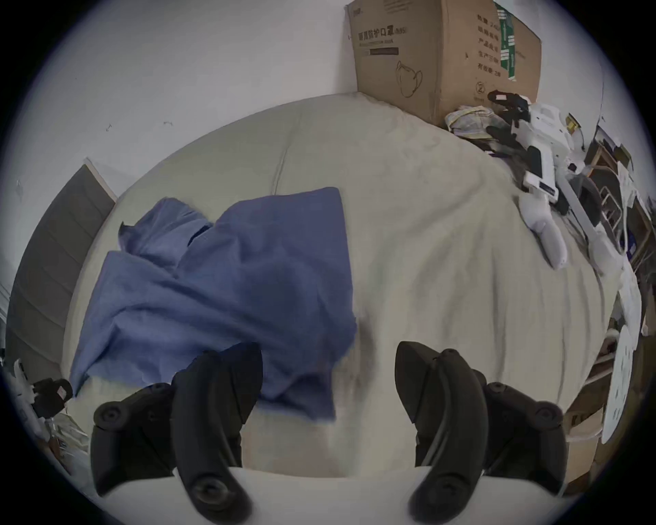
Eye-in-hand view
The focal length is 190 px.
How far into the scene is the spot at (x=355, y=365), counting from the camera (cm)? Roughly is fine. Roughly 13 centimetres
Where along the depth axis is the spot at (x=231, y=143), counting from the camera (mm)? Roughly 458 millimetres
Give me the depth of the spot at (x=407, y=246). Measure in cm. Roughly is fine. Roughly 19 centimetres
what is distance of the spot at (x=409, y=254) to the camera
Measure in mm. Roughly 180 millimetres
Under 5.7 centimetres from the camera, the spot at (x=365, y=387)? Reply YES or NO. NO
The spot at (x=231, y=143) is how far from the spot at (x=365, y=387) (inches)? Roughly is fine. Roughly 25 inches
